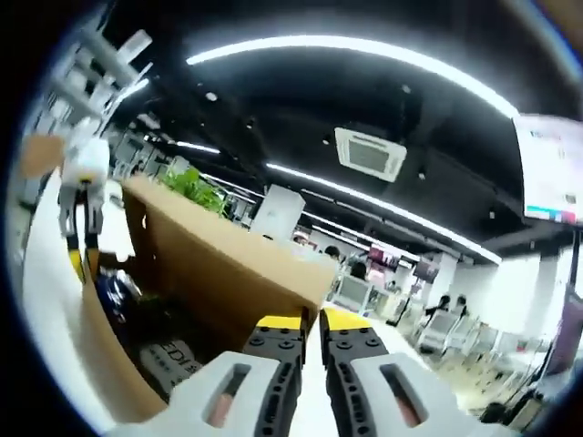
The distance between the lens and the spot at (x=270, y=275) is 4.3 in.
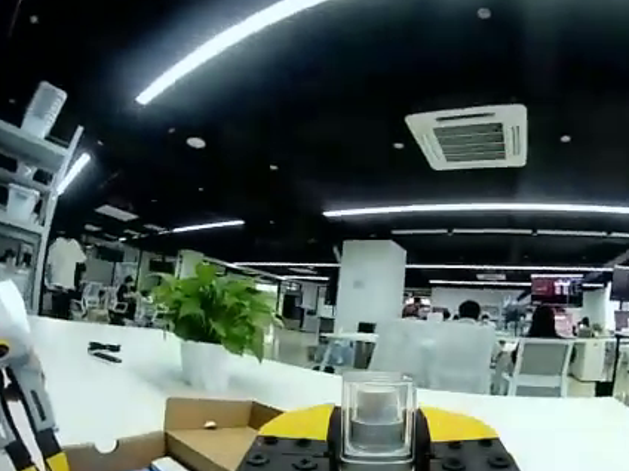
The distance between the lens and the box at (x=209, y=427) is 12.5 in.
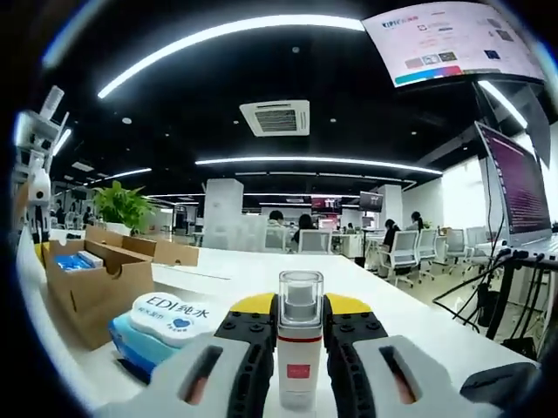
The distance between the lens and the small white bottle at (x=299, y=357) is 3.6 in.
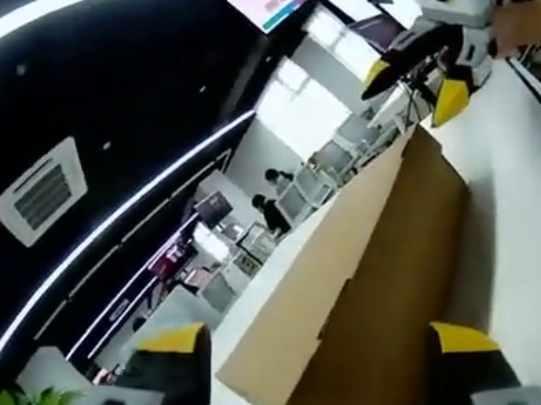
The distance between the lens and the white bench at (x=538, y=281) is 4.8 in.
